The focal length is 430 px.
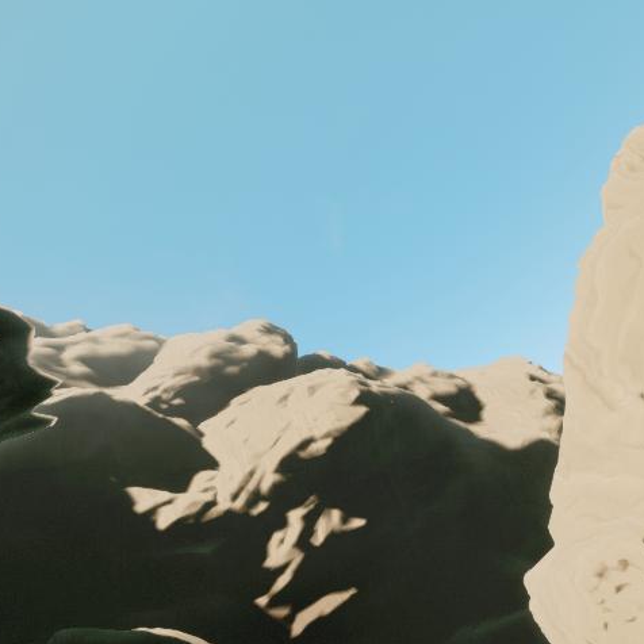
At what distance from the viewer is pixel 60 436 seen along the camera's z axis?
55813 mm

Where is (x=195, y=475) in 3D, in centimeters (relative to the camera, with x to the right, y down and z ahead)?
(-1464, 1795, 5291)

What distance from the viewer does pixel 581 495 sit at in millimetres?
25637

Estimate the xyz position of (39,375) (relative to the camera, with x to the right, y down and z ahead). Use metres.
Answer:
(-8.17, 1.53, 13.27)

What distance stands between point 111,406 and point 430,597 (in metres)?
44.2

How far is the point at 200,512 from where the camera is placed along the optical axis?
47.4m

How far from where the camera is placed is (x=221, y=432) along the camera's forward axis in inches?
2353

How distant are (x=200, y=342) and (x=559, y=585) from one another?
6527 cm

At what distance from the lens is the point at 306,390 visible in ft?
197

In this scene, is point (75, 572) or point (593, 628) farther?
point (75, 572)

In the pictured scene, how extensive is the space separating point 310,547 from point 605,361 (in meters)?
33.8

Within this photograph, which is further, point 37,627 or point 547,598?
point 37,627

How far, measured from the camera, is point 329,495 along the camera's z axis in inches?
1917

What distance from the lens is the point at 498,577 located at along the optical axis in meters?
47.6

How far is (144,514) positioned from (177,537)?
4.41 metres

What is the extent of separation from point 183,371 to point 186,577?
107 ft

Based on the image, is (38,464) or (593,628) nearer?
(593,628)

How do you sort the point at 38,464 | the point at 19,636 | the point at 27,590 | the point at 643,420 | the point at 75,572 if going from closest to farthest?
the point at 643,420 → the point at 19,636 → the point at 27,590 → the point at 75,572 → the point at 38,464

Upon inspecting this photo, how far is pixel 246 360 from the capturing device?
3075 inches

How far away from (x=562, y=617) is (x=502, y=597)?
2525cm

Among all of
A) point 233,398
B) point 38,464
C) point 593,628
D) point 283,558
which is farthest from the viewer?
point 233,398

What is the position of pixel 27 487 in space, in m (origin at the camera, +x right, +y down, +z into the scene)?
(-30.07, 16.95, 47.50)

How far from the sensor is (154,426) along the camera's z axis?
59967 mm
